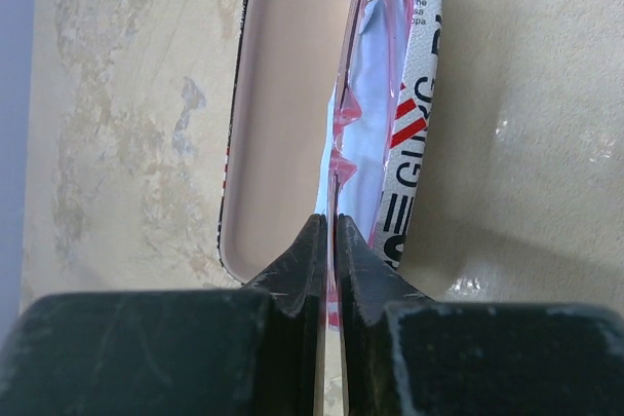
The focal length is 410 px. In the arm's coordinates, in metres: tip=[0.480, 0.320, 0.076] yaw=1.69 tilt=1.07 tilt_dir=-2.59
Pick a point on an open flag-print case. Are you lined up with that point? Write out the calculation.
Open flag-print case: pixel (274, 118)
Going straight down, the gripper lands at: (404, 217)
Offset right in the image ≈ -0.056 m
Offset up in the image ≈ 0.049 m
Image right, in the arm's axes = (cos(yaw), sin(yaw)) = (cos(1.69), sin(1.69)) = (-0.119, 0.993)
Image up, in the arm's axes = (-sin(yaw), cos(yaw)) = (-0.993, -0.119)
Move = offset right × image right + offset up × image up = -0.056 × (-0.119, 0.993) + 0.049 × (-0.993, -0.119) = (-0.042, -0.061) m
Target = tip + move = (0.480, 0.320) + (-0.042, -0.061) = (0.438, 0.259) m
Length of the move = √((-0.042)² + (-0.061)²) = 0.074 m
Lined up (within 0.02 m)? 0.074 ≥ 0.02, so no
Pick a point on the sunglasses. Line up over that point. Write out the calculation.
Sunglasses: pixel (356, 98)
Going straight down, the gripper lands at: (404, 217)
Offset right in the image ≈ 0.006 m, ignoring height (the point only appears left of the landing spot because of the viewpoint)
Offset up in the image ≈ 0.048 m
Image right, in the arm's axes = (cos(yaw), sin(yaw)) = (cos(1.69), sin(1.69)) = (-0.119, 0.993)
Image up, in the arm's axes = (-sin(yaw), cos(yaw)) = (-0.993, -0.119)
Move = offset right × image right + offset up × image up = 0.006 × (-0.119, 0.993) + 0.048 × (-0.993, -0.119) = (-0.048, 0.000) m
Target = tip + move = (0.480, 0.320) + (-0.048, 0.000) = (0.432, 0.320) m
Length of the move = √((-0.048)² + 0.000²) = 0.048 m
Lined up already (within 0.02 m)? 0.048 ≥ 0.02, so no
